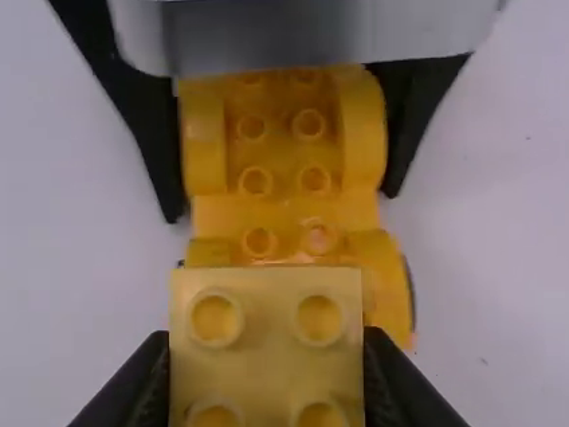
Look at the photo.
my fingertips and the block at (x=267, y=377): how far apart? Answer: approximately 0.007 m
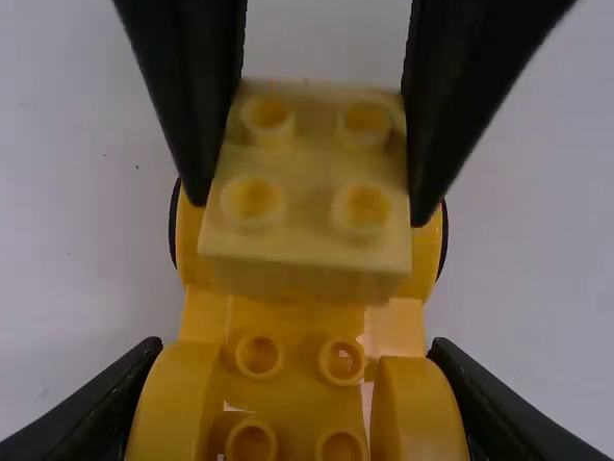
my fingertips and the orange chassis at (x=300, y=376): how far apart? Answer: approximately 0.014 m
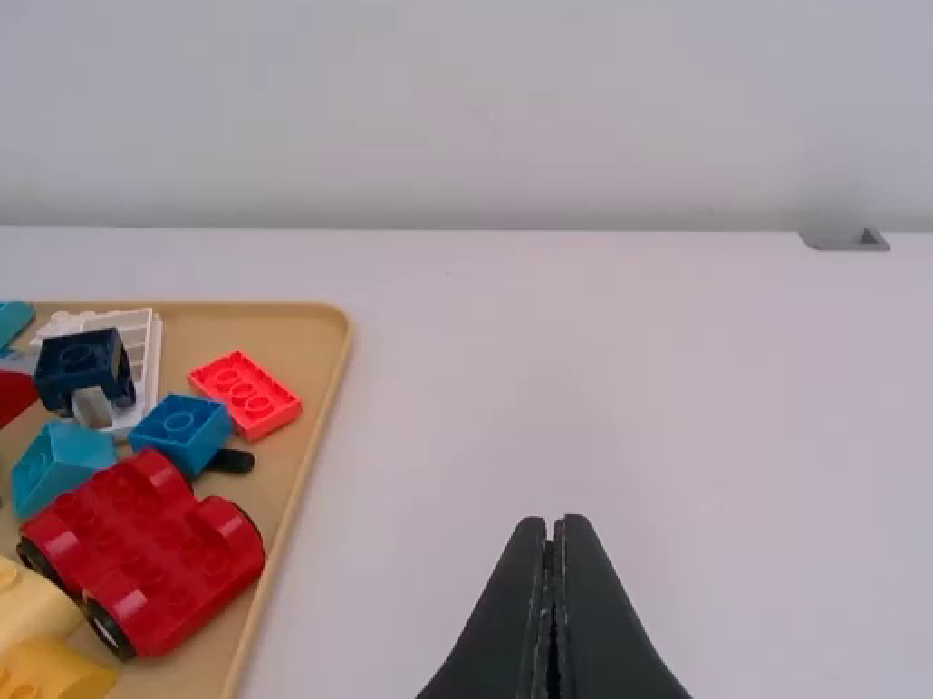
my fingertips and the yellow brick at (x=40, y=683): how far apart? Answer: approximately 0.241 m
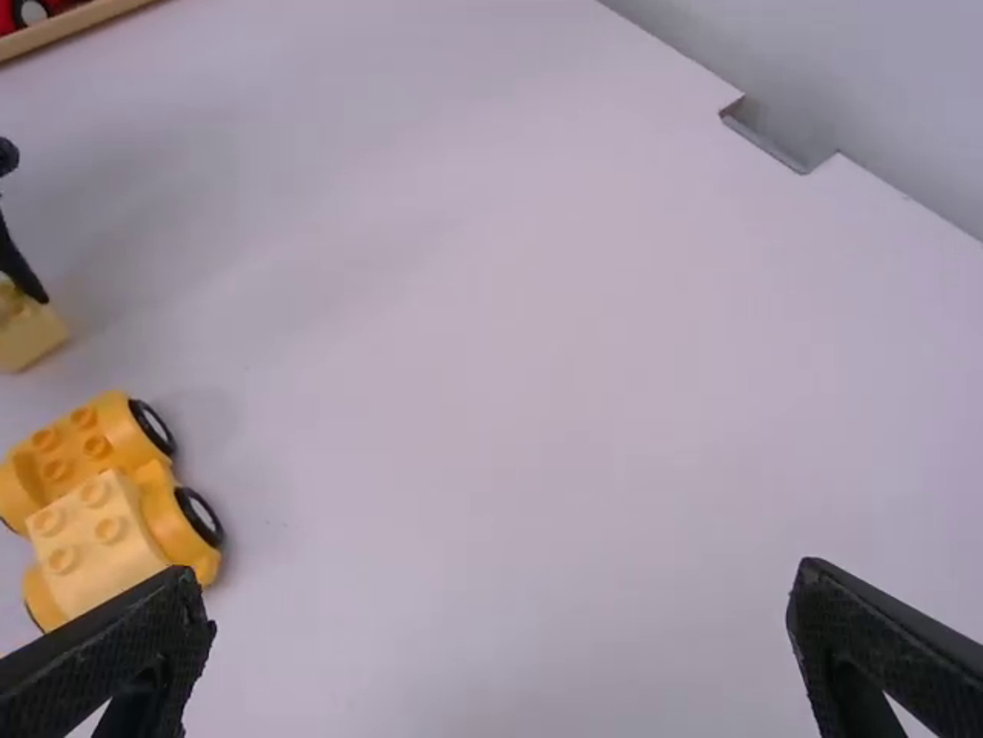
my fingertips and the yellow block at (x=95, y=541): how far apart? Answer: approximately 0.174 m
